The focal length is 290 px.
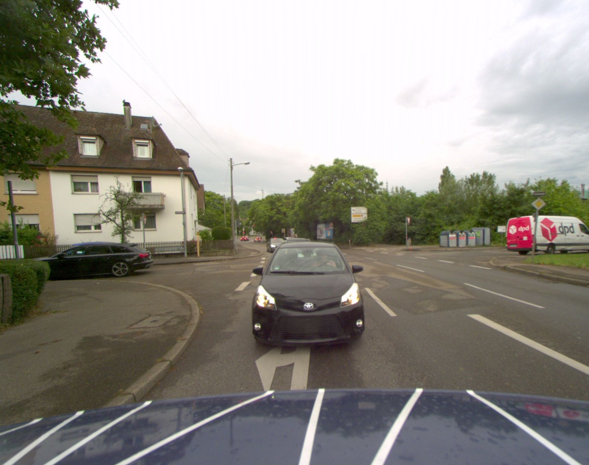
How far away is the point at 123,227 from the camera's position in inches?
841

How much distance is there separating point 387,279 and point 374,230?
2265cm

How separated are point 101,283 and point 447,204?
42722 millimetres

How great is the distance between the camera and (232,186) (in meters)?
32.3

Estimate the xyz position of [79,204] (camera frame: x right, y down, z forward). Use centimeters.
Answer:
(-1562, -203, 2318)

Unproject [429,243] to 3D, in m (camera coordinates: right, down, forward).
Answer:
(17.36, 1.38, 35.23)

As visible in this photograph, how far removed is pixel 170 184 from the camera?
80.6ft

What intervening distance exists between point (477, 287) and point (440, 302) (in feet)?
8.89

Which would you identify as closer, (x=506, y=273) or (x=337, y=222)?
(x=506, y=273)

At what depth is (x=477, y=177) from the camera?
37058 mm

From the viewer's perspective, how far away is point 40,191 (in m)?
22.6

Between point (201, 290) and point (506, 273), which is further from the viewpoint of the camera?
point (506, 273)

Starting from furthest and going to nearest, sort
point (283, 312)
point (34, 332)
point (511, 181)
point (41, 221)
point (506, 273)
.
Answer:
point (511, 181) > point (41, 221) > point (506, 273) > point (34, 332) > point (283, 312)

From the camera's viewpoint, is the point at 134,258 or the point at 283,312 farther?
the point at 134,258

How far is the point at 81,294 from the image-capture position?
9.22 m

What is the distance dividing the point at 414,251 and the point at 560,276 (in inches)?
643

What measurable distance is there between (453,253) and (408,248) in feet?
30.0

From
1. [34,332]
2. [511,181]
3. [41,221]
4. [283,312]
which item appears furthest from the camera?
[511,181]

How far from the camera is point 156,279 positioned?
42.5ft

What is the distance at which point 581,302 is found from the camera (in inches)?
252

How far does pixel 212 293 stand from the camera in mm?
9184

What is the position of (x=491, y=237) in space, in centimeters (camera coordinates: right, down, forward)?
(2188, 59, 2980)

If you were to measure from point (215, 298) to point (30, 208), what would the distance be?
21.5 m
